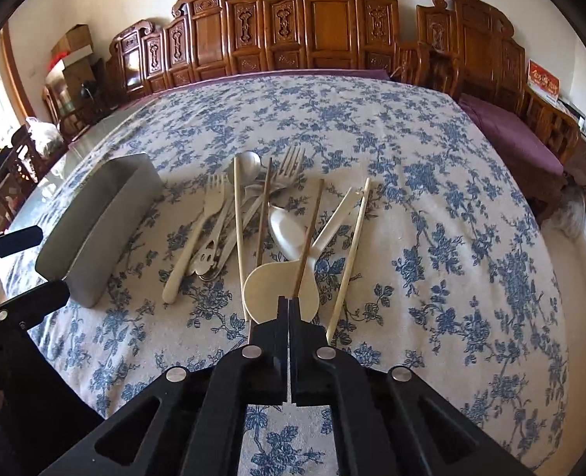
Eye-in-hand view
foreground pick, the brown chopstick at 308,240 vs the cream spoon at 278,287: cream spoon
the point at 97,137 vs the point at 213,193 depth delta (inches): 11.6
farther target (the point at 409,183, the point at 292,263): point at 409,183
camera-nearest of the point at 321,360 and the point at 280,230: point at 321,360
